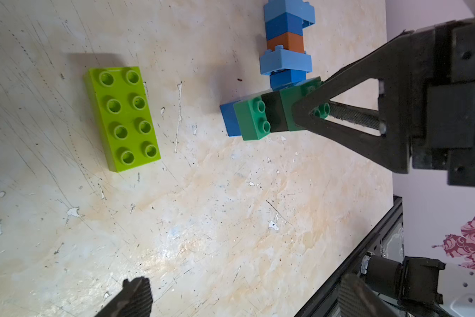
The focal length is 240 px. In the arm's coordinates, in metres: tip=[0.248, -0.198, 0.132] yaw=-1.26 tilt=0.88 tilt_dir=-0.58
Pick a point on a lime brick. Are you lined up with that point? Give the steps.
Lime brick: pixel (116, 92)
Spot straight below the gripper: (136, 231)
Offset right in the picture ≈ -0.022 m
Offset up in the picture ≈ 0.092 m
Picture right, in the arm's axes = (cos(yaw), sin(yaw)) = (cos(-1.26), sin(-1.26)) = (0.306, -0.952)
Picture up, in the arm's axes = (-sin(yaw), cos(yaw)) = (0.952, 0.306)
Move = offset right × picture right + offset up × picture up = -0.022 × (0.306, -0.952) + 0.092 × (0.952, 0.306) = (0.081, 0.049) m
New position = tip + move = (0.248, -0.198) + (0.081, 0.049) = (0.329, -0.149) m
Distance to move = √(0.081² + 0.049²) = 0.095 m
Lined up (within 0.02 m)? 0.095 ≥ 0.02, so no
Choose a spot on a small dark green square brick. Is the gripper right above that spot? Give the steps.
Small dark green square brick: pixel (250, 109)
Spot straight below the gripper: (136, 231)
Offset right in the picture ≈ 0.066 m
Offset up in the picture ≈ 0.089 m
Picture right, in the arm's axes = (cos(yaw), sin(yaw)) = (cos(-1.26), sin(-1.26)) = (0.306, -0.952)
Picture up, in the arm's axes = (-sin(yaw), cos(yaw)) = (0.952, 0.306)
Move = offset right × picture right + offset up × picture up = 0.066 × (0.306, -0.952) + 0.089 × (0.952, 0.306) = (0.105, -0.036) m
New position = tip + move = (0.248, -0.198) + (0.105, -0.036) = (0.353, -0.234) m
Distance to move = √(0.105² + (-0.036)²) = 0.111 m
Lined up (within 0.02 m)? 0.111 ≥ 0.02, so no
